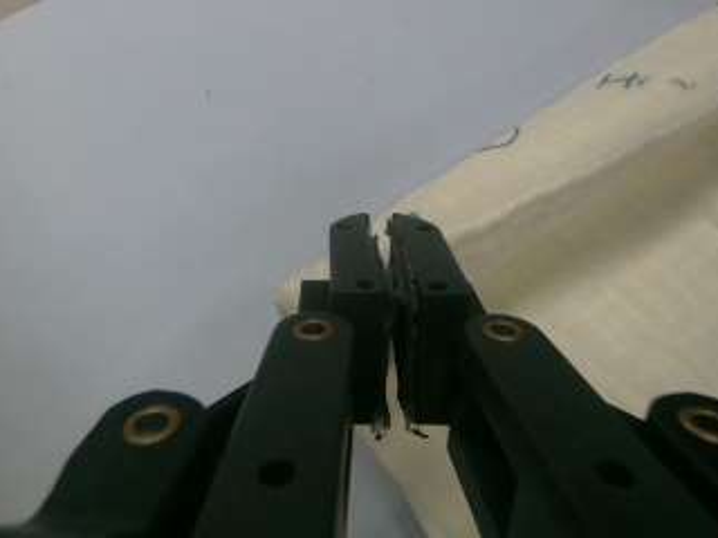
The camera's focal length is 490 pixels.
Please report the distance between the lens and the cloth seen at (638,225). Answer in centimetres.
About 15.2 cm.

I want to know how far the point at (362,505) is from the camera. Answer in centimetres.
About 12.5 cm.

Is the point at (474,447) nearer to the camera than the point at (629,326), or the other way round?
The point at (474,447).

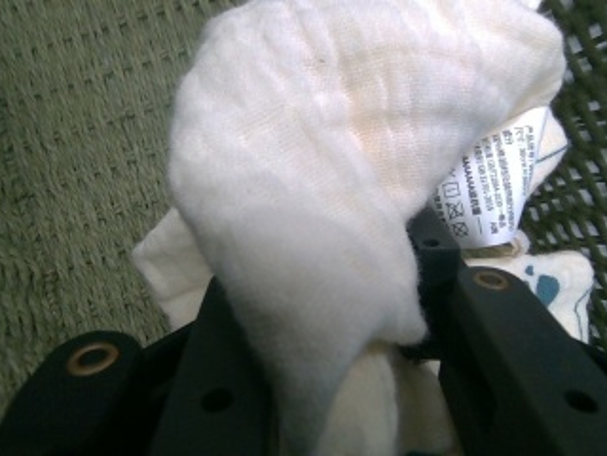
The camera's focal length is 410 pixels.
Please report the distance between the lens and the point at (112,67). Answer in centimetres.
About 23.3 cm.

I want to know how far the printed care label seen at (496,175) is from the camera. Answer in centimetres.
About 10.8 cm.

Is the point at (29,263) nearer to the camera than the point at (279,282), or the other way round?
The point at (279,282).

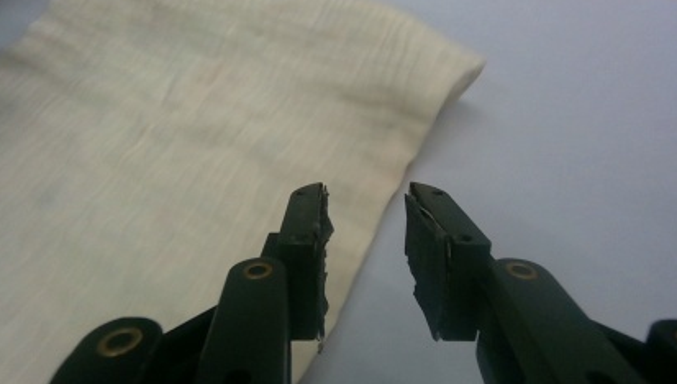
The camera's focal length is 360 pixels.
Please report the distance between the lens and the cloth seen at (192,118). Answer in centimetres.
About 20.7 cm.

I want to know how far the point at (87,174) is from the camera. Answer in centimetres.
About 19.3 cm.

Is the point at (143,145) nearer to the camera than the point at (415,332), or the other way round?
The point at (415,332).

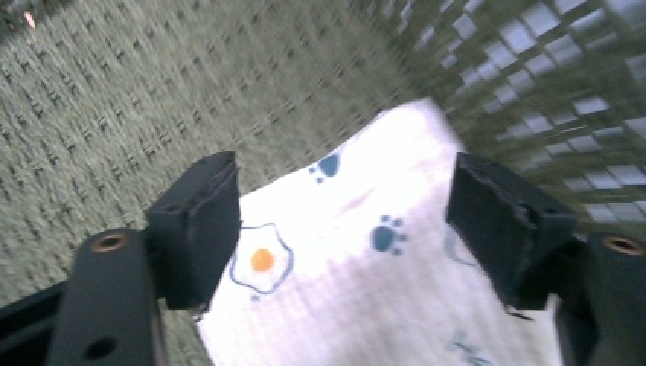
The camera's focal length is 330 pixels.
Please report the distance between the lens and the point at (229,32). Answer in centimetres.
About 17.7 cm.

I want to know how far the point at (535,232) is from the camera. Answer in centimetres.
About 6.8 cm.

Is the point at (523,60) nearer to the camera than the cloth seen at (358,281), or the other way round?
The point at (523,60).

